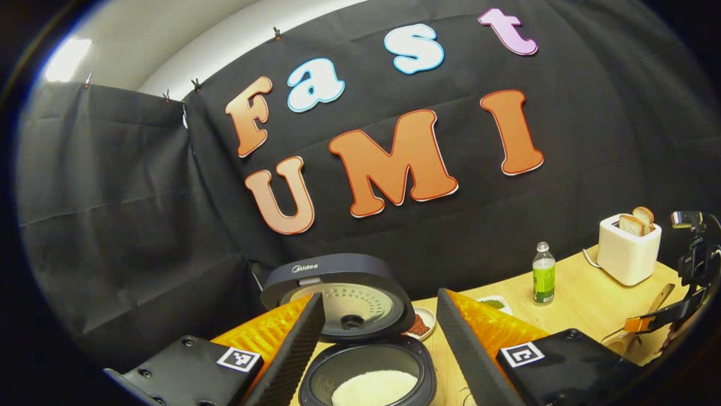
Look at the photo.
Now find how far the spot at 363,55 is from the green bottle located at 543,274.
96.6 cm.
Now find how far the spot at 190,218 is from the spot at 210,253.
19.5 cm.
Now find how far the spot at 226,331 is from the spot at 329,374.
72.7 cm.
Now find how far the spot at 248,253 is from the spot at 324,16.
131.4 cm.
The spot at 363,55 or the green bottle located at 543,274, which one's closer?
The green bottle located at 543,274.
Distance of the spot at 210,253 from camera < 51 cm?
Nope.
